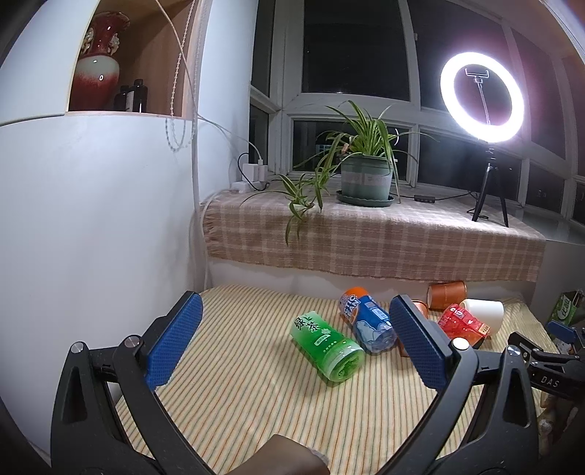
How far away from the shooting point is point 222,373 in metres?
0.28

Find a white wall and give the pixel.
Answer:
(90, 218)

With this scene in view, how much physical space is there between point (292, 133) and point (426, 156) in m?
0.74

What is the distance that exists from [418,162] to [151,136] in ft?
3.80

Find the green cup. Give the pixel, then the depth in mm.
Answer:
[326,347], 278 mm

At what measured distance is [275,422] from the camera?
0.21 m

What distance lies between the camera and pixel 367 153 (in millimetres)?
479

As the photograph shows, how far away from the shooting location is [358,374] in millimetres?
283

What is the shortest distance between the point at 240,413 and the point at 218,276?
36.2cm

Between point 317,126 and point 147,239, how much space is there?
3.378ft

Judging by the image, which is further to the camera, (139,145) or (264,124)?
(264,124)

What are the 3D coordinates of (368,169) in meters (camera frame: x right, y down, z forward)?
(0.170, -0.141, 0.478)

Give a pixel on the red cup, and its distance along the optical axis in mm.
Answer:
[463,323], 264 mm

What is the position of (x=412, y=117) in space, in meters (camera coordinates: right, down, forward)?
(0.617, -0.592, 0.936)

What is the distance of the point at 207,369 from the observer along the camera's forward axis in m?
0.28

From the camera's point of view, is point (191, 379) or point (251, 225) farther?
point (251, 225)

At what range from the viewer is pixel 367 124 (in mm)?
483

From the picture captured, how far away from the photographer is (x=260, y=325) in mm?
393

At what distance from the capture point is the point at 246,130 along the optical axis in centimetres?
68.7

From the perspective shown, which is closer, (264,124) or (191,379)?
(191,379)
